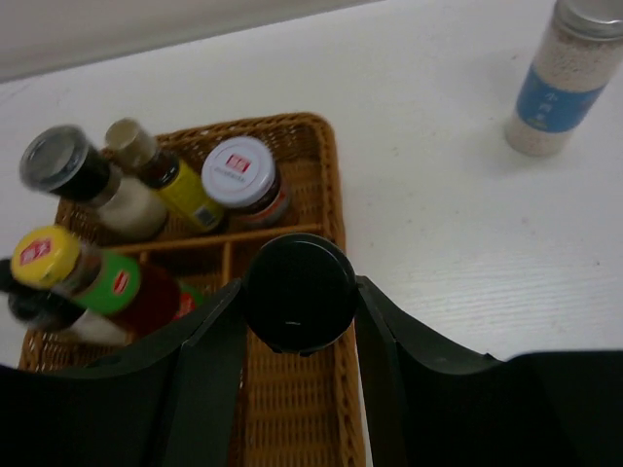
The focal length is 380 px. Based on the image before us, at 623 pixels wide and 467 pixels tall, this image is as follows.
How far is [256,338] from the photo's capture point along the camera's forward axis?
1.151 feet

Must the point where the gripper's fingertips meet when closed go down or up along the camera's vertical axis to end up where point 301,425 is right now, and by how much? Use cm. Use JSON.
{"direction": "down", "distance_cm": 13.7}

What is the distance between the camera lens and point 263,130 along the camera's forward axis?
0.385 metres

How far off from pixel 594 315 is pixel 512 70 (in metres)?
0.274

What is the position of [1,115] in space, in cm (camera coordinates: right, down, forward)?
(-47.2, -18.4, 57.3)

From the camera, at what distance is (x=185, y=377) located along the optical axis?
0.075 metres

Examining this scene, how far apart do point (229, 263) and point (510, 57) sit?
38.6 centimetres

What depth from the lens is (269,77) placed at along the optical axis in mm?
491

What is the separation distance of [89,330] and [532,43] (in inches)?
21.36

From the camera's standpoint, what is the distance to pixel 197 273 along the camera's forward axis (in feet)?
1.280

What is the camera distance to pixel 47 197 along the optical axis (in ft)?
1.599

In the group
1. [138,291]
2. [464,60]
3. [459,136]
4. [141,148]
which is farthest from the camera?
[464,60]

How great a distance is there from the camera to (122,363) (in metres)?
0.071

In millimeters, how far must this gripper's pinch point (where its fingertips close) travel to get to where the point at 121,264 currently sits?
149

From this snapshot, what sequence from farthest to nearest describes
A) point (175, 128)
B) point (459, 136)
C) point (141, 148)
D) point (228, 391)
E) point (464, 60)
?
point (175, 128)
point (464, 60)
point (459, 136)
point (141, 148)
point (228, 391)

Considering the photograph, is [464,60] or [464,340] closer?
[464,340]

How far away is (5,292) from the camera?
260 millimetres

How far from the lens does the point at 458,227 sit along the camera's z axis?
36.4 centimetres

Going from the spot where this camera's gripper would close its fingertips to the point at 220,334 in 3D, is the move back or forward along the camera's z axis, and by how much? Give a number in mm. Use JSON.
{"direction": "back", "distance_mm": 47}

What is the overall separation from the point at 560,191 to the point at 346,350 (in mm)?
257

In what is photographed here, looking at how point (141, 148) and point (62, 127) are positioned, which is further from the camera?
point (62, 127)

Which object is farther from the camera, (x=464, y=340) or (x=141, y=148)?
(x=464, y=340)

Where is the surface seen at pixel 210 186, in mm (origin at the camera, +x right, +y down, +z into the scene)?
(-84, -42, 315)

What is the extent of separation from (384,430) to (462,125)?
385 millimetres

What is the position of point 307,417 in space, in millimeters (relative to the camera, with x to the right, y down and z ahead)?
(-5, 150, 316)

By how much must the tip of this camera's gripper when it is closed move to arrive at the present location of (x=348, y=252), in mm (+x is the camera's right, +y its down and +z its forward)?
(40, -4, 227)

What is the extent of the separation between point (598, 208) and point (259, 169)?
307mm
